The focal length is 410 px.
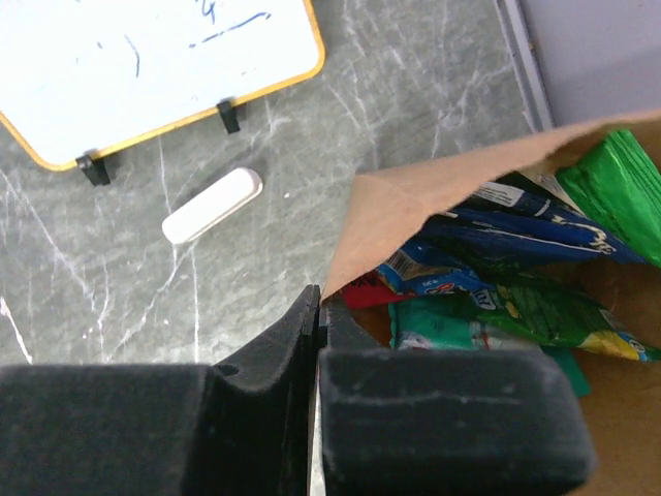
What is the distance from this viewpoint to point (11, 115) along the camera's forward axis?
362 millimetres

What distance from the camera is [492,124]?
420mm

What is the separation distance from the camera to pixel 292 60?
37.9 cm

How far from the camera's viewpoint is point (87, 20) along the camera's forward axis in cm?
33.1

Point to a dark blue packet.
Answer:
[522, 231]

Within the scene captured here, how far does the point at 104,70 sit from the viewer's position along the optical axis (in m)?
0.35

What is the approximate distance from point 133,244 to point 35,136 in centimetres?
13.2

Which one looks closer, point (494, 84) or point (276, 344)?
point (276, 344)

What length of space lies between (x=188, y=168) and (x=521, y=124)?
1.149 ft

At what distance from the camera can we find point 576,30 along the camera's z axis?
1.241ft

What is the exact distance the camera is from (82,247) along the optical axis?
433 millimetres

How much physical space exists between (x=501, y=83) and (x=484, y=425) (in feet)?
1.47

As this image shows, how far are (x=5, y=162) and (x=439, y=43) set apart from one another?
47.0 centimetres

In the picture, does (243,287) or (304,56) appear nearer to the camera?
(304,56)

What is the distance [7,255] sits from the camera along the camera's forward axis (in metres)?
0.43

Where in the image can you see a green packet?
[620, 181]

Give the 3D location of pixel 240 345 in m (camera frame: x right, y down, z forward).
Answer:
(-0.107, 0.110, 0.442)

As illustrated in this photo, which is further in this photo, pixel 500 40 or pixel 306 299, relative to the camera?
pixel 500 40

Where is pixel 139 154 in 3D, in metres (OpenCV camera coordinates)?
(-0.208, -0.095, 0.423)
